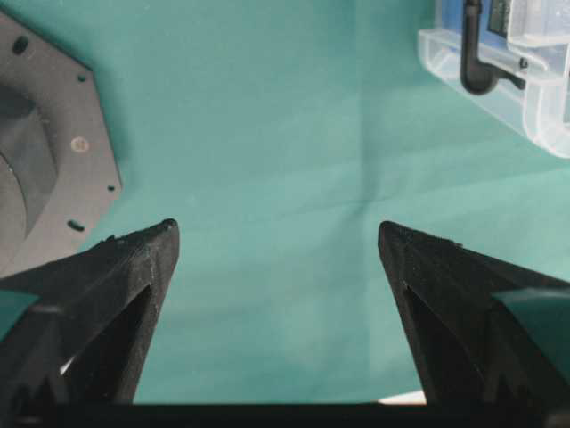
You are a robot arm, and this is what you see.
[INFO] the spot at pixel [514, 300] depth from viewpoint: 97mm.
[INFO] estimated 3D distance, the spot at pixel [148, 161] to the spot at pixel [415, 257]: 313mm.
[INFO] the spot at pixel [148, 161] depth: 416mm.
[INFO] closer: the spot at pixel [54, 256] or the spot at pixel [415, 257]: The spot at pixel [415, 257].
